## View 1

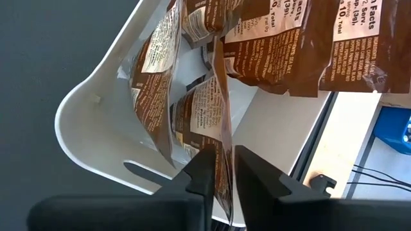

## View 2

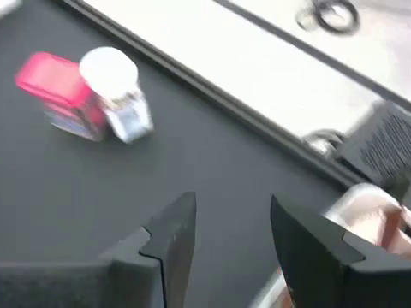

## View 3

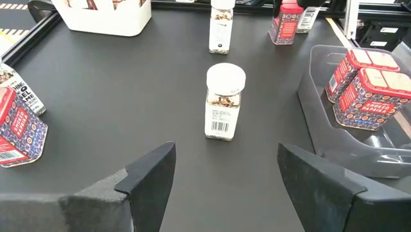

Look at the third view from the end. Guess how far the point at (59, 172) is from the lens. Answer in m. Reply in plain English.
0.159 m from the camera.

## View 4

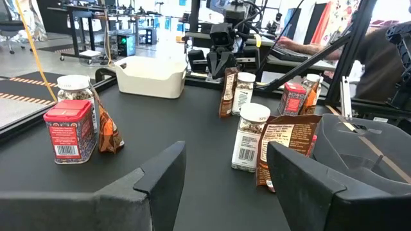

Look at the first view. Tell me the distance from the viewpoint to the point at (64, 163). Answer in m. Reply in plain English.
Estimated at 0.160 m.

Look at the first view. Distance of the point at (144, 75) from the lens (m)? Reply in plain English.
0.113 m.

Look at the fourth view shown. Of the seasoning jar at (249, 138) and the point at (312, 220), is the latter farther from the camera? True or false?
false

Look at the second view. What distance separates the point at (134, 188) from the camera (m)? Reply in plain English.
It's about 0.327 m away.

